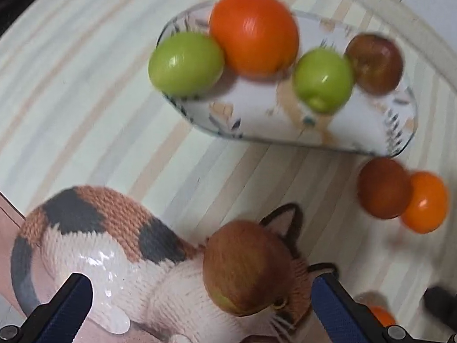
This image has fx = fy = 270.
Operator: On the horizontal interval spanning the centers of the dark red apple at x=376, y=63 and the red-green apple at x=249, y=272, which end, right or left, is the red-green apple at x=249, y=272 at?
1: left
2: right
Robot: 1
Operator: To increase the gap between the dark red apple at x=376, y=63 and the red-green apple at x=249, y=272 by moving only the dark red apple at x=376, y=63, do I sweep it right or left in the image?
1: right
2: left
Robot: 1
